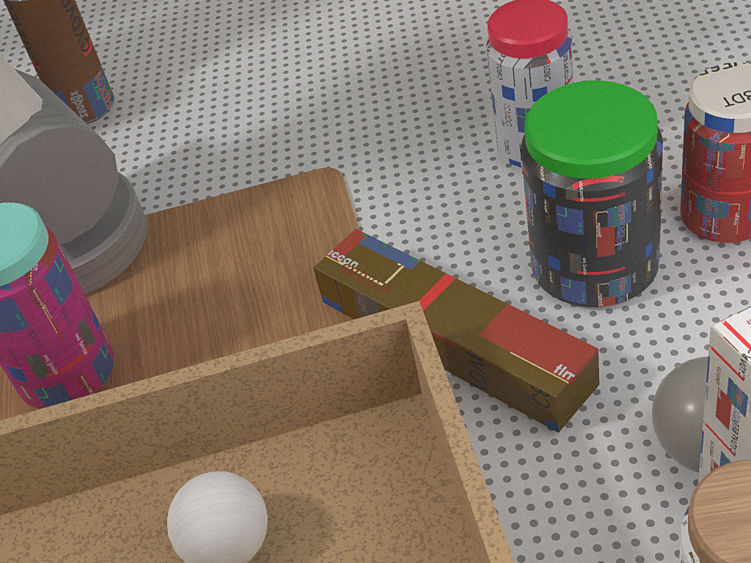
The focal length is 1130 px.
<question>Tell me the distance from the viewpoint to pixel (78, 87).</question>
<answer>About 96.0 centimeters.</answer>
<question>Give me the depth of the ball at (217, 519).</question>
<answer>61.8 centimeters, roughly.</answer>
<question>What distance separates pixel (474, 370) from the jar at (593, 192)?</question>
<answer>Best guess: 13.2 centimeters.</answer>
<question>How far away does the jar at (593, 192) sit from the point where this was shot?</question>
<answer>Maybe 67.3 centimeters.</answer>
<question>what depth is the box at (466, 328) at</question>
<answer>Around 70.7 centimeters.</answer>
